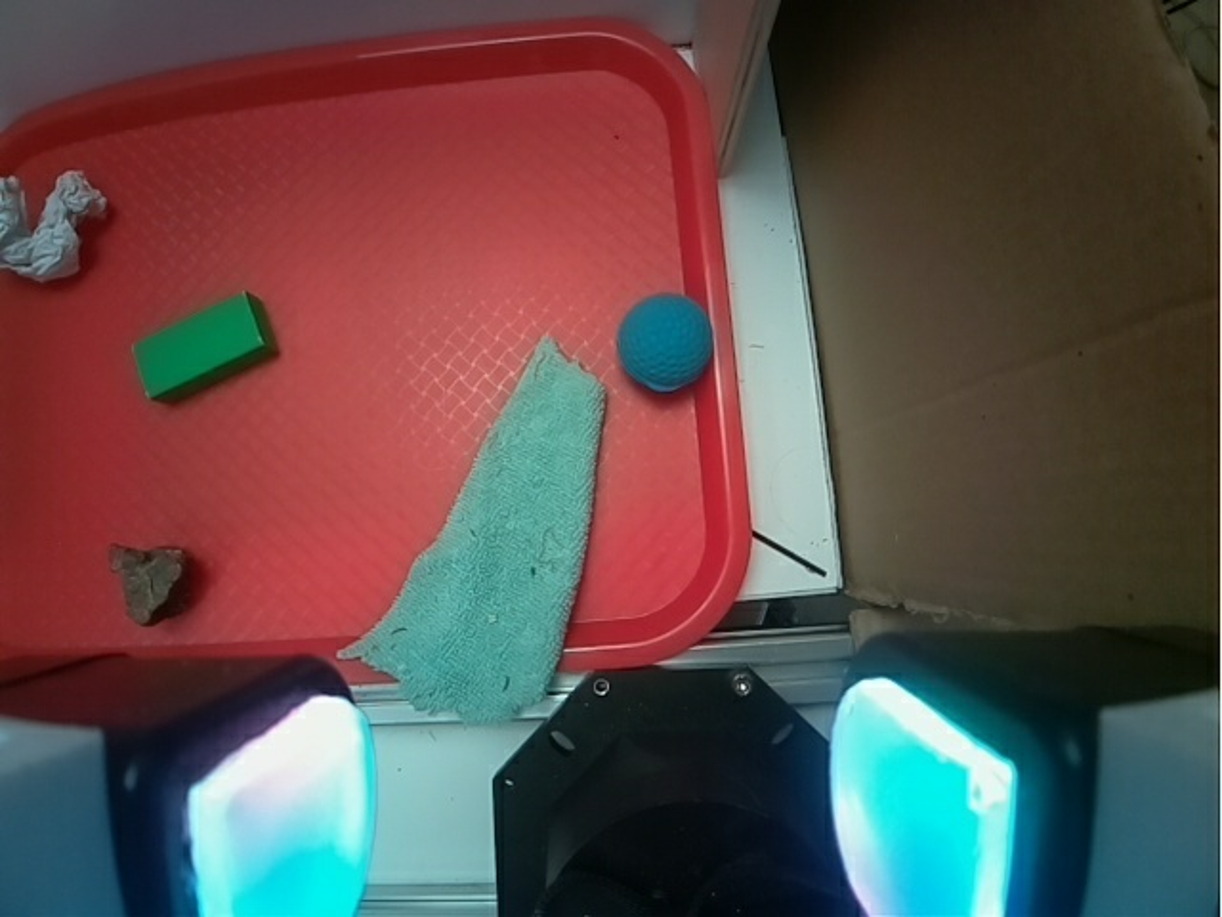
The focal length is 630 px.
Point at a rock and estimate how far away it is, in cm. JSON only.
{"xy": [146, 579], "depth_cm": 27.3}
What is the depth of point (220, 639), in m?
0.292
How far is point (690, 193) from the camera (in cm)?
29.9
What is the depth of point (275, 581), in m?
0.294
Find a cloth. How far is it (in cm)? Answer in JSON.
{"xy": [506, 545], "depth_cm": 28.2}
